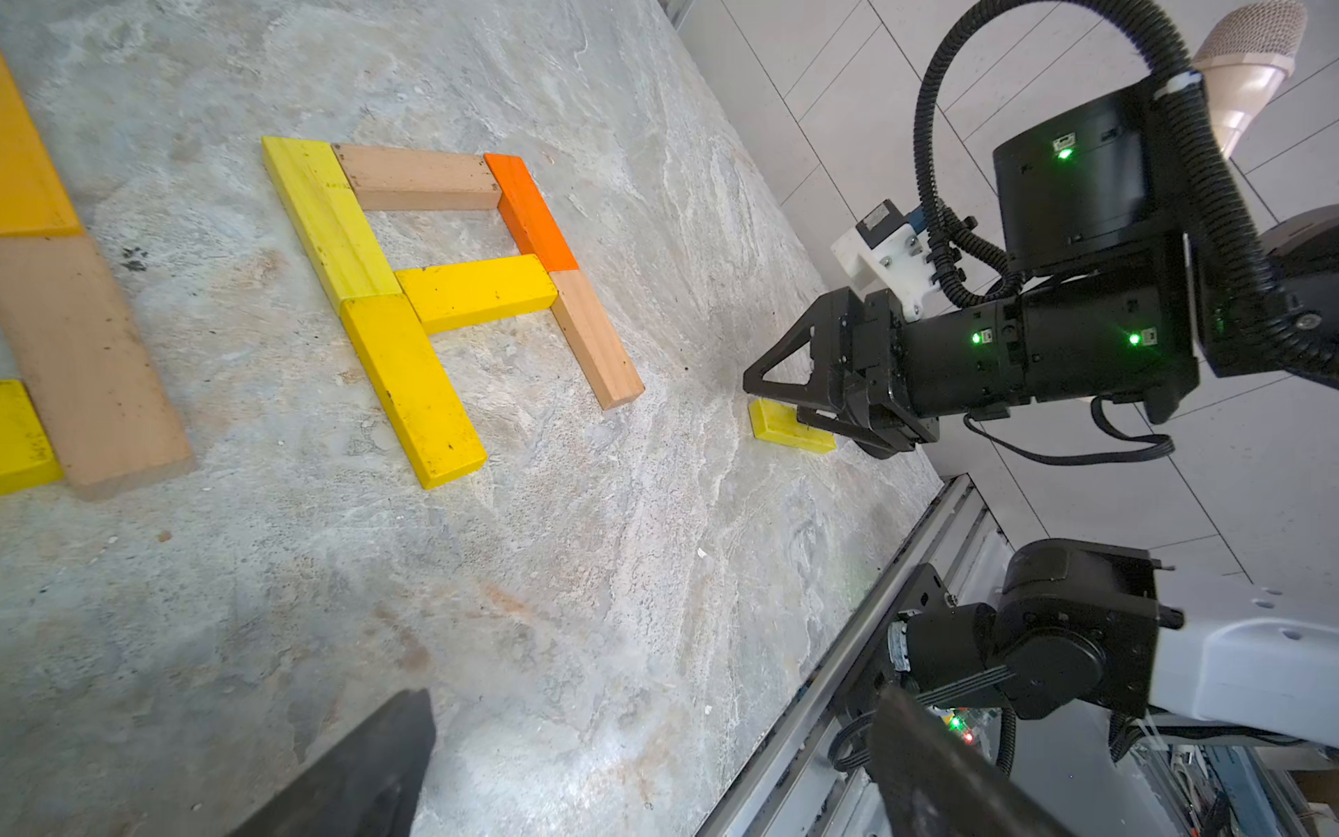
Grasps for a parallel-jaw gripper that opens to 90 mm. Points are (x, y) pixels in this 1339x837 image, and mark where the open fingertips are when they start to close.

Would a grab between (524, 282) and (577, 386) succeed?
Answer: No

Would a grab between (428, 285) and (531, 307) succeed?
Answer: No

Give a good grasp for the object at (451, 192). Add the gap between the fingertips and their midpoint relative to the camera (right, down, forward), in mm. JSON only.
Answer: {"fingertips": [[447, 242], [507, 352]], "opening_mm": 72, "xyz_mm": [-101, -77, 272]}

